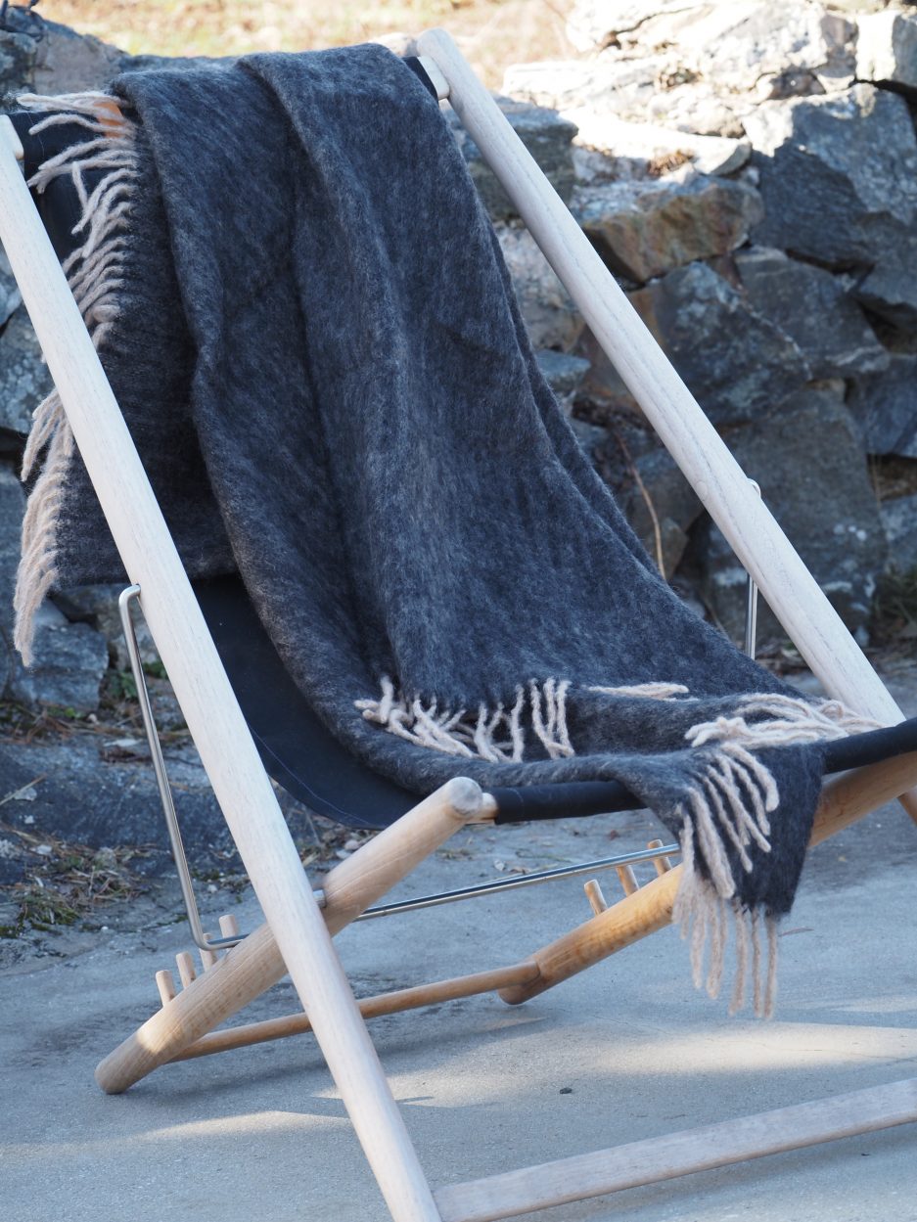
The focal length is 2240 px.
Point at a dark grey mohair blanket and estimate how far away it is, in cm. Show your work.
Position in the image: (400, 465)
Endpoints: (92, 98), (766, 1000)
Size in pixels = √((766 - 92)² + (1000 - 98)²) = 1126 px
Actual size ≈ 132.9 cm
Depth = focal length · actual size / size in pixels = 2240 · 132.9 / 1126 = 264.4 cm
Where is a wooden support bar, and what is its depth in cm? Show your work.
Position in the image: (264, 950)
Endpoints: (103, 1085), (477, 789)
Size in pixels = √((477 - 103)² + (1085 - 789)²) = 477 px
Actual size ≈ 50.2 cm
Depth = focal length · actual size / size in pixels = 2240 · 50.2 / 477 = 235.7 cm
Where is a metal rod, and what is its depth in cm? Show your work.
Position in the image: (164, 781)
Endpoints: (122, 590), (206, 950)
Size in pixels = √((206 - 122)² + (950 - 590)²) = 370 px
Actual size ≈ 39.6 cm
Depth = focal length · actual size / size in pixels = 2240 · 39.6 / 370 = 239.7 cm
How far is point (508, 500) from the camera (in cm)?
276.2
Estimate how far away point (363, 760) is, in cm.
243.6
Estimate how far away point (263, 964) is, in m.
2.351
